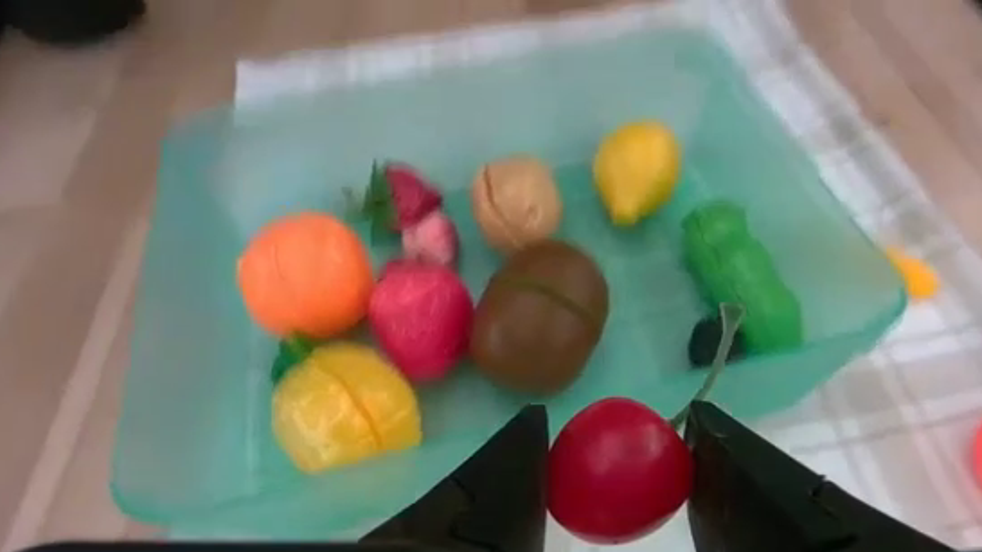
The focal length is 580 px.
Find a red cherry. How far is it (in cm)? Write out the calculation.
Pixel: (621, 468)
Edge pixels: (563, 525), (666, 422)
Span in the image = sqrt((666 - 563)**2 + (525 - 422)**2) = 146 px
Actual span ~ 2.4 cm
Depth = focal length * actual span / span in the image = 580 * 2.4 / 146 = 9.5 cm
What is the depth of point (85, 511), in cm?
22.9
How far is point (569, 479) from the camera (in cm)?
9.3
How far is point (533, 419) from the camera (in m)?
0.10
